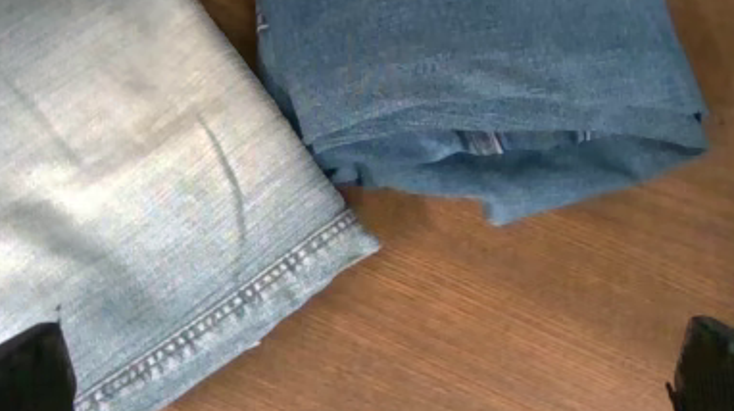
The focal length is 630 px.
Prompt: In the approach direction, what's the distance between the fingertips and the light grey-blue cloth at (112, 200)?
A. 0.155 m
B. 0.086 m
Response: A

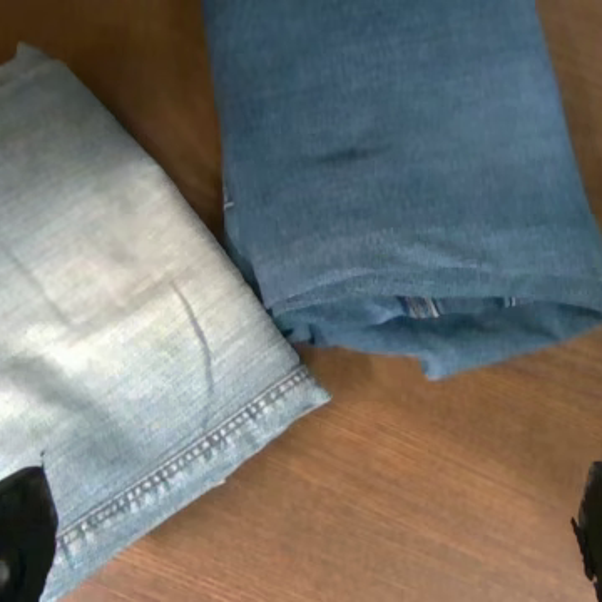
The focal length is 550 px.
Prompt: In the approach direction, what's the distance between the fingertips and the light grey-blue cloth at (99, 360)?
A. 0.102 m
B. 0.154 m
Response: B

